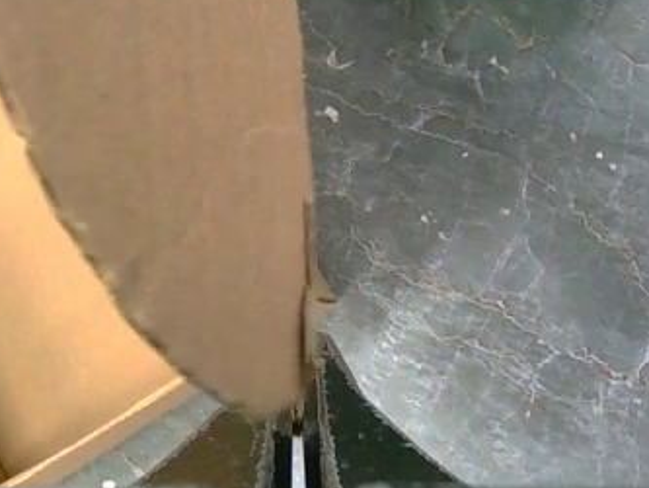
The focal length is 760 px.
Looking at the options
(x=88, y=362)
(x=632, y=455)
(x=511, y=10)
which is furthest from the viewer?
(x=88, y=362)

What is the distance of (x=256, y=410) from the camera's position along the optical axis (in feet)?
0.31

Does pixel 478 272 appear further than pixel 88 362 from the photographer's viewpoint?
No

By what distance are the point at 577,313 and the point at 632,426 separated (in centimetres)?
5.0

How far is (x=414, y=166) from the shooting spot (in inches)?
13.35

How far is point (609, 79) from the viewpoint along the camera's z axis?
1.065ft

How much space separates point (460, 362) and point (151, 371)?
143 mm

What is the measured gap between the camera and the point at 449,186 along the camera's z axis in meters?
0.34

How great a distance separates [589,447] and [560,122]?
13.7 centimetres

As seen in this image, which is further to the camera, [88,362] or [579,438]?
[88,362]

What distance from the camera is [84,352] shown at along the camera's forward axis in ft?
1.20

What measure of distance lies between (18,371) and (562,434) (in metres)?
0.26

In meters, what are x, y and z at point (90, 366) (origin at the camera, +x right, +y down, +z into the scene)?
(-0.113, 0.059, 0.363)

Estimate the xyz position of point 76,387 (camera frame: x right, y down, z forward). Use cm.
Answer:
(-12.0, 6.9, 36.4)

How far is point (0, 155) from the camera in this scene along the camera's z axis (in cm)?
38.3

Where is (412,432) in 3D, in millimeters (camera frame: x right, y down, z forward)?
(38, 82, 330)

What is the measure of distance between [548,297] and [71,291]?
22.3 centimetres

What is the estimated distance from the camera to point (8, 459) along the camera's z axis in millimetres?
368

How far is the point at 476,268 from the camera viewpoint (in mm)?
330

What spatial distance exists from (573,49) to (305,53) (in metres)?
0.12

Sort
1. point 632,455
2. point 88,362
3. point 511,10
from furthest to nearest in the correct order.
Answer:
point 88,362 > point 511,10 > point 632,455

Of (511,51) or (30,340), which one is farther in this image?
(30,340)

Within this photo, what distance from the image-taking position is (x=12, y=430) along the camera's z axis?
369 millimetres
